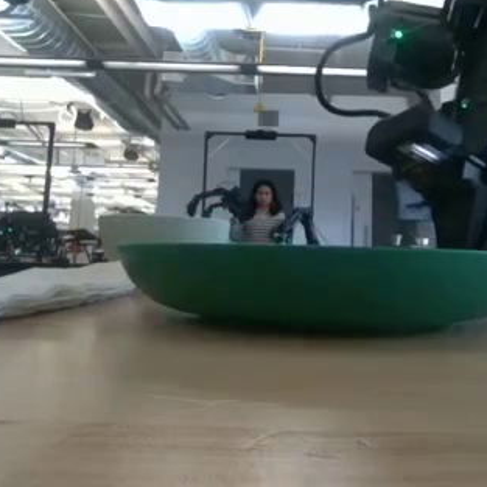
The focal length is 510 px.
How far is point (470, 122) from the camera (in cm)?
38.8
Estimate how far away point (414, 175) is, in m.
0.455
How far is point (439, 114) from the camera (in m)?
0.424
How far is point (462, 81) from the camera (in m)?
0.408
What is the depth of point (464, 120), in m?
0.392
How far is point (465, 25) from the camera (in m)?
0.418
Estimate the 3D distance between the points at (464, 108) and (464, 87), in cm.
1.9
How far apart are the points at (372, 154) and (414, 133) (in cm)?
5.1
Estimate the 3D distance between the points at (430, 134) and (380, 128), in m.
0.043
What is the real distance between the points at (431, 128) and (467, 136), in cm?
6.5
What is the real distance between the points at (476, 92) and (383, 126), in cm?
8.8
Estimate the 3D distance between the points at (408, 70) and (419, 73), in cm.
0.9
